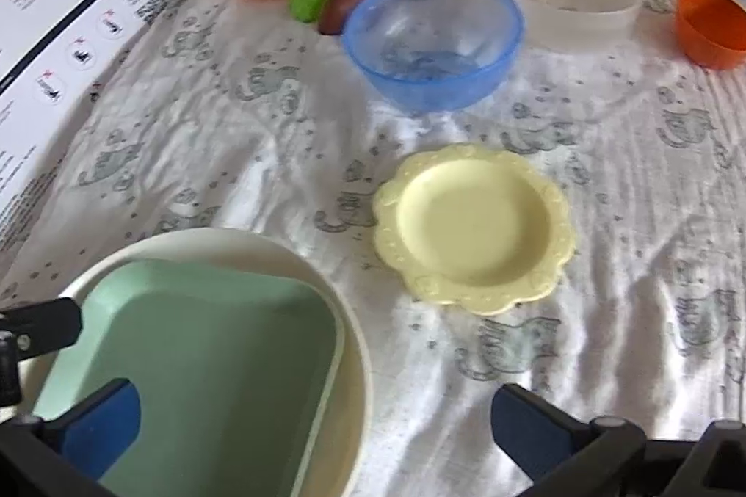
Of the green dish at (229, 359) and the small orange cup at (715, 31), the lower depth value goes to the green dish.
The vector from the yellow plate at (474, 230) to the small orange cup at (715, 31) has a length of 0.256 meters.
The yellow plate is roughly 0.098 meters across.
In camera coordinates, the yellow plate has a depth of 0.258 meters.
